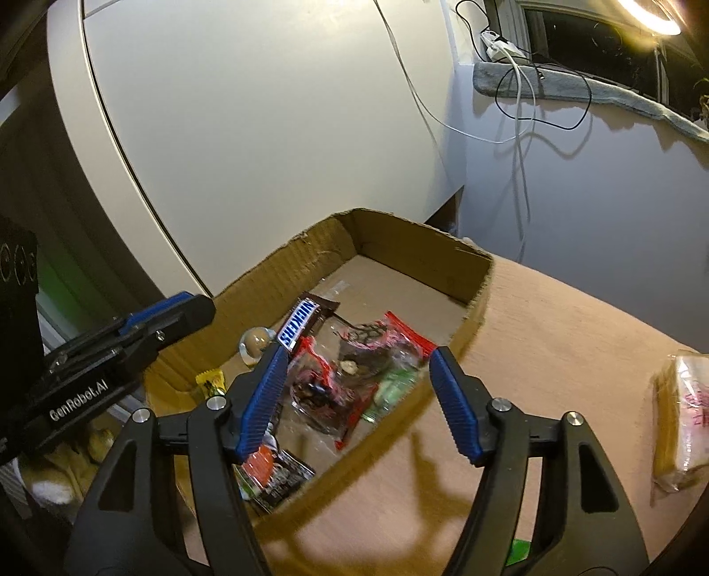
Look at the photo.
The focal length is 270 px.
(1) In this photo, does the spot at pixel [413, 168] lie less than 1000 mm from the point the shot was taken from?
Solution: yes
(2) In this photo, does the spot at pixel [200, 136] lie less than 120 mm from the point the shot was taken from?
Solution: no
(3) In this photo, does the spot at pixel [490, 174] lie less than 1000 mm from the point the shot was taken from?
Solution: yes
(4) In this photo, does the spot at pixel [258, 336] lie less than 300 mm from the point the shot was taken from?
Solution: yes
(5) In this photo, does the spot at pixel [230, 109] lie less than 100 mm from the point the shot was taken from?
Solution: no
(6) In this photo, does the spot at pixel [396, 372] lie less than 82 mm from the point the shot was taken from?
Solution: no
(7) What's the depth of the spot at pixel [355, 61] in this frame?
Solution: Maybe 286 mm.
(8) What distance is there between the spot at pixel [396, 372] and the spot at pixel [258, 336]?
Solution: My estimate is 128 mm.
